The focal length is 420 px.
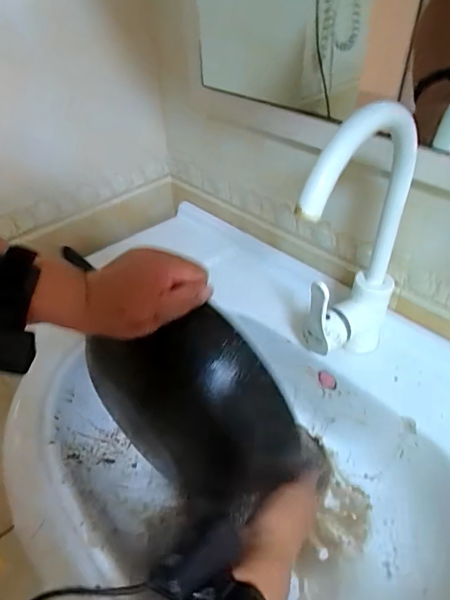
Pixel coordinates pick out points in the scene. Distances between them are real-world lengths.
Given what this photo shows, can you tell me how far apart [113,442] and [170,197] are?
485 mm

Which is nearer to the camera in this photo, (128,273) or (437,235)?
(128,273)

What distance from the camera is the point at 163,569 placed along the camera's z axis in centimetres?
29.2

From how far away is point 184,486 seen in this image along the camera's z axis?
451 millimetres

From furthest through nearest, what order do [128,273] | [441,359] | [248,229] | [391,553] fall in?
1. [248,229]
2. [441,359]
3. [391,553]
4. [128,273]

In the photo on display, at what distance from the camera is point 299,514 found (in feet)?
1.24

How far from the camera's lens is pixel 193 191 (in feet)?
2.61

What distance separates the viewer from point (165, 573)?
288mm

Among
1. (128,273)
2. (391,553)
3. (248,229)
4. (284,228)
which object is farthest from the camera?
(248,229)

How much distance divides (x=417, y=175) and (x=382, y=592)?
1.456ft

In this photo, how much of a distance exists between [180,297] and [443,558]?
39.2 centimetres

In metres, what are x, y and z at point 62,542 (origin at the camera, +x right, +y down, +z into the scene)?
(-0.154, 0.230, 0.398)

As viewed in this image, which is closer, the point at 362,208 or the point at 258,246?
the point at 362,208

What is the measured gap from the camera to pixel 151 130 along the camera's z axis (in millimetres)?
742

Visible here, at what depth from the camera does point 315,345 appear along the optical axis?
0.51 m

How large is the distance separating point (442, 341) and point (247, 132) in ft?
1.32

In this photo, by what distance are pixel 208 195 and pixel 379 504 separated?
56.2 centimetres

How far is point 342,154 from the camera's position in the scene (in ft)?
1.00

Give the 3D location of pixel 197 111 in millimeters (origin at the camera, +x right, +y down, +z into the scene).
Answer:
(-45, -304, 675)

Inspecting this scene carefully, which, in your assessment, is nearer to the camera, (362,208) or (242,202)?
(362,208)

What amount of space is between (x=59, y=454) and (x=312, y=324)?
12.87 inches

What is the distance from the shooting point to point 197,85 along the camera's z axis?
0.63 meters

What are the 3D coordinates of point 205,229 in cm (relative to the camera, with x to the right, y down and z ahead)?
(-3.6, -13.0, 77.2)
